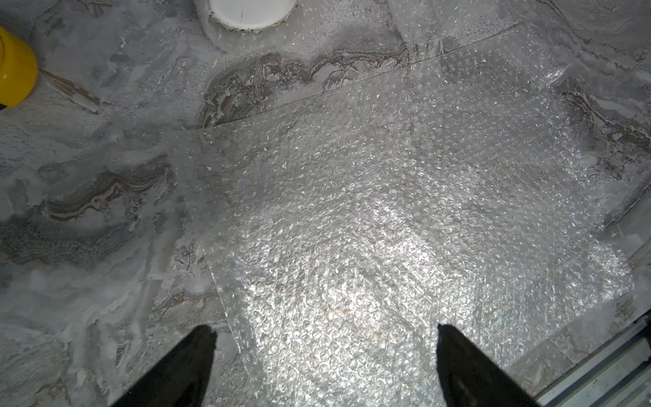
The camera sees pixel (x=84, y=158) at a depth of 21 cm.
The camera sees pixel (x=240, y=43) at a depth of 24 cm.
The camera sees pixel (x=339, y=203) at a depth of 25 cm.
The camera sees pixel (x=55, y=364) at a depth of 20 cm.
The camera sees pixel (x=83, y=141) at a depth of 21 cm.
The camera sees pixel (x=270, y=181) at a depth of 24 cm.
